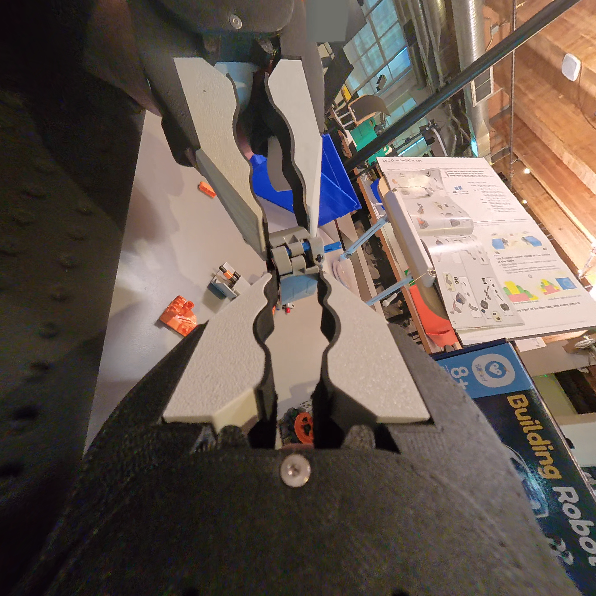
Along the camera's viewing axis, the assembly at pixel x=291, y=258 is 140 mm out.
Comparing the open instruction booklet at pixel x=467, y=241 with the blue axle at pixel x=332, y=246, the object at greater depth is the open instruction booklet.
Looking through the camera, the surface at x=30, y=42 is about 190 mm away.
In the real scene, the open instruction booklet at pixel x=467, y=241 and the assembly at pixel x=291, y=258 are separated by 450 mm, point to point.
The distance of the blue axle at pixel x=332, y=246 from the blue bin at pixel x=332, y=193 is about 349 mm.
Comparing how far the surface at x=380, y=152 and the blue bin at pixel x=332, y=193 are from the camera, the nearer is the blue bin at pixel x=332, y=193.
